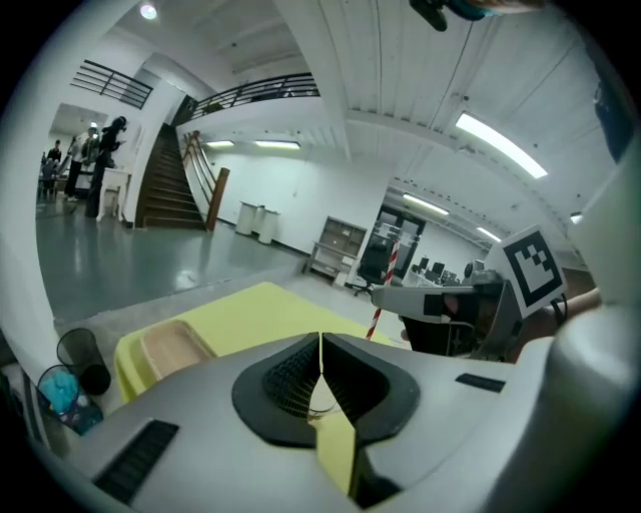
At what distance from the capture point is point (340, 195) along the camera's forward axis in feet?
10.509

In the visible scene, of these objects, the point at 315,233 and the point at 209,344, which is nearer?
the point at 209,344

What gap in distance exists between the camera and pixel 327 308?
2200 mm

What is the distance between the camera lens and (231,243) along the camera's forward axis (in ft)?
8.188

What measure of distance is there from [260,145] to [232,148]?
1.171 m

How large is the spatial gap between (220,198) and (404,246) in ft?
18.982

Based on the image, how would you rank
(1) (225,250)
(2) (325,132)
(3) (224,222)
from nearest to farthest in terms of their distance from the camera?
(1) (225,250) → (2) (325,132) → (3) (224,222)

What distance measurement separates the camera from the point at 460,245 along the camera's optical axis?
439.2cm

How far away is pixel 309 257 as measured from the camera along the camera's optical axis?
329.8 centimetres

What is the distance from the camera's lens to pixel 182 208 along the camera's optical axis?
2.390m

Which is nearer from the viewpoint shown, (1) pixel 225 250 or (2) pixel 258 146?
(1) pixel 225 250

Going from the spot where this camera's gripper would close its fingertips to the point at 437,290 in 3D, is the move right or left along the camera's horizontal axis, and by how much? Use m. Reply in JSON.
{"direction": "right", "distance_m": 0.105}

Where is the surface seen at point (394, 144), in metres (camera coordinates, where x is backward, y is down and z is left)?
(-2.220, -2.087, -1.348)

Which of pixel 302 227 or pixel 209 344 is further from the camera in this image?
pixel 302 227

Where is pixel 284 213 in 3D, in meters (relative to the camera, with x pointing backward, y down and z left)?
(-3.606, -1.118, 0.863)

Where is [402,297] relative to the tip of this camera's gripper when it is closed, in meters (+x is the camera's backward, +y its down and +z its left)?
(-0.038, -0.013, -0.079)

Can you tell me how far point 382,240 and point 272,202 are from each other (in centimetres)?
396.1

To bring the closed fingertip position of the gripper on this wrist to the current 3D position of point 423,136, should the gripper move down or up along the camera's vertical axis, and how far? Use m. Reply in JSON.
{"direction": "up", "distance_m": 1.749}

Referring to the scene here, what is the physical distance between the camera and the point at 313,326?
0.545 metres

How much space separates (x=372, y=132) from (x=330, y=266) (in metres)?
2.745

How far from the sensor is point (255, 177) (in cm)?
372.8

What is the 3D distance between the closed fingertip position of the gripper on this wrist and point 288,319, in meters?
0.471

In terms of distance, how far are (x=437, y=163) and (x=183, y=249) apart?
13.971ft

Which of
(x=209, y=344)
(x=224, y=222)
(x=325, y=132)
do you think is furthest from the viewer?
(x=224, y=222)

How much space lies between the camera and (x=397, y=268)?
5397mm

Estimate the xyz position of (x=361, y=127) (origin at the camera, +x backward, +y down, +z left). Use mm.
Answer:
(-2089, -2270, -707)

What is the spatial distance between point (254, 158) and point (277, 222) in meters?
2.115
